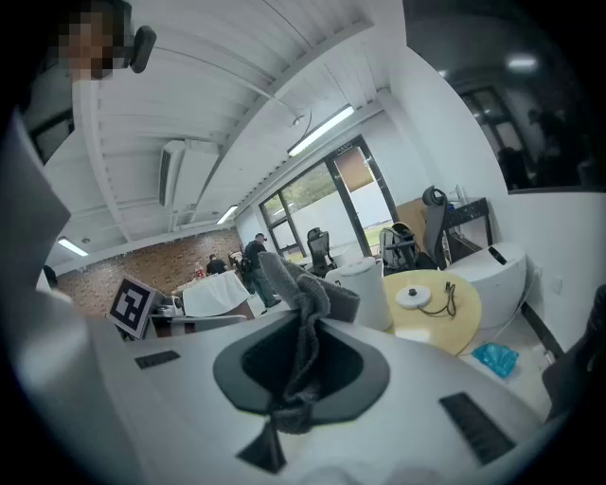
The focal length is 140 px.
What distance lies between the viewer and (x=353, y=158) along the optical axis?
2551 millimetres

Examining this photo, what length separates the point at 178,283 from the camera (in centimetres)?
294.5

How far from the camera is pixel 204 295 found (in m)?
0.68

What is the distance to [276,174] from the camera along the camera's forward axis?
10.562ft

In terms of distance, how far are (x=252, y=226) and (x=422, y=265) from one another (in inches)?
172.54

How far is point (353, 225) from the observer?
2.93 meters

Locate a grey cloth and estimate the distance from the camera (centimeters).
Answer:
(301,309), 9.7 centimeters

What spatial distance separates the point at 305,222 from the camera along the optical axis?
361.4 centimetres

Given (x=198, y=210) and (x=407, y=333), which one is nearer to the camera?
(x=407, y=333)

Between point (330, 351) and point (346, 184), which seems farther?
point (346, 184)

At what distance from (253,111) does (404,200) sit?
8.418ft

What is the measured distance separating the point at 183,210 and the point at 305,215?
281.0cm

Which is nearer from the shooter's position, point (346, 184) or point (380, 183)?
point (380, 183)

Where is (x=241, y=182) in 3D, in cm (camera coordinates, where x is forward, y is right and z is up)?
(309.0, -149.0, 137.1)

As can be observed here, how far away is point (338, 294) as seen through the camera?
106 mm

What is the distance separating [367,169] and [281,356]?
3.06m

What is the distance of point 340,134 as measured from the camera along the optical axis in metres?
2.27

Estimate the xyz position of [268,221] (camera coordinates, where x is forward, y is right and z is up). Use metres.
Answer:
(4.347, -1.131, 0.589)
